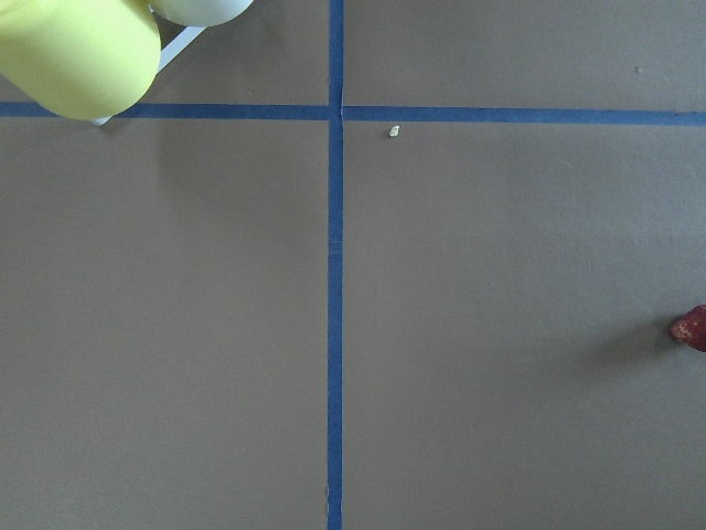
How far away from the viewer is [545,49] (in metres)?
0.35

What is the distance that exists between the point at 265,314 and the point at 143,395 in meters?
0.10

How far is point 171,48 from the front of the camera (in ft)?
1.08

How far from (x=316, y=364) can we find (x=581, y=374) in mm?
181

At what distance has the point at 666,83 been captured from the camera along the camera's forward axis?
13.74 inches

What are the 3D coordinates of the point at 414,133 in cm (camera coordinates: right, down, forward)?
(4.1, -9.0, 34.4)

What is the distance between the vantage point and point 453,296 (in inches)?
13.62

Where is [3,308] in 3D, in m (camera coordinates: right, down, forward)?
(-0.230, 0.027, 0.337)

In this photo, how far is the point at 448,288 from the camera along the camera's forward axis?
0.35 metres

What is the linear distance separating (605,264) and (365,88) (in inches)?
7.90

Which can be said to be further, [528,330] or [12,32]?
[528,330]

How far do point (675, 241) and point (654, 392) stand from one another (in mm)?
105

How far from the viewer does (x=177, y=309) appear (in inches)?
13.40

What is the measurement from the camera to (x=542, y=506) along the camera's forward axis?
1.146ft

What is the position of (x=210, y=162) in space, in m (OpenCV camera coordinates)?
(-0.095, -0.070, 0.340)

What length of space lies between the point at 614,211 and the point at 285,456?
0.28 meters

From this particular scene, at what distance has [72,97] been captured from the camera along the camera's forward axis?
23.7 centimetres

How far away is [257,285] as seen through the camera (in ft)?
1.12

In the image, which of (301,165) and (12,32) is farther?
(301,165)

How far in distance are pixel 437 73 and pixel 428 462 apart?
26.1 cm

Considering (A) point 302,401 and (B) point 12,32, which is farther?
(A) point 302,401
